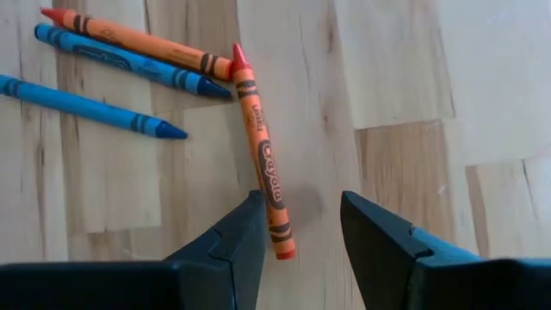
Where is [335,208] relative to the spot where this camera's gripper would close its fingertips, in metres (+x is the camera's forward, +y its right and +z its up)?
(0.009, 0.013, -0.004)

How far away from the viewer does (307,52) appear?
12.4cm

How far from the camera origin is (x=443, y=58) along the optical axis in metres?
0.121

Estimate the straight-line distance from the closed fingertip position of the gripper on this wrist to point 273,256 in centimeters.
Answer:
2.9

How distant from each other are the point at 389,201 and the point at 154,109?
111 millimetres

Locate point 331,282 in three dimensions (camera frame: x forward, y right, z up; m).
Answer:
(0.116, 0.021, -0.053)

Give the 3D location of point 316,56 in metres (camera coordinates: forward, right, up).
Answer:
(0.124, 0.016, 0.044)

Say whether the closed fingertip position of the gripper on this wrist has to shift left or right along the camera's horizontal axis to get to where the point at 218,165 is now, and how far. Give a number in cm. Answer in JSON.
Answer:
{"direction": "left", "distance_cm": 3.8}

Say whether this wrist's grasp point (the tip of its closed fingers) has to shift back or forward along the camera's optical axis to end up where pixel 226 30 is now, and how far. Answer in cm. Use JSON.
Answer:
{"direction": "forward", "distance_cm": 1.8}

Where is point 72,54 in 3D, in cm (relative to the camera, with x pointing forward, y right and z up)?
(13.0, -9.8, 4.7)

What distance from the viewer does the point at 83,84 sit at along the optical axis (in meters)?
0.128

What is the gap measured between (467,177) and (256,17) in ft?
0.378

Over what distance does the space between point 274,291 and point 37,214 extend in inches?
4.40

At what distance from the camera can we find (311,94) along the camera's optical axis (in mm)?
123

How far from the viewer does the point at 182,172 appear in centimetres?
12.3

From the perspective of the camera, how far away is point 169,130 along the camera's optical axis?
120 mm

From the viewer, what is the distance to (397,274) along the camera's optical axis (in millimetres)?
65

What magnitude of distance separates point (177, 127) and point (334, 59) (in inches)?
2.98

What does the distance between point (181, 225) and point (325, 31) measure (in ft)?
0.349

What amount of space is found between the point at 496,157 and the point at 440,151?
23 mm

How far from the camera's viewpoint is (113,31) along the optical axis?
0.122 meters

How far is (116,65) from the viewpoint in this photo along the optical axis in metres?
0.125
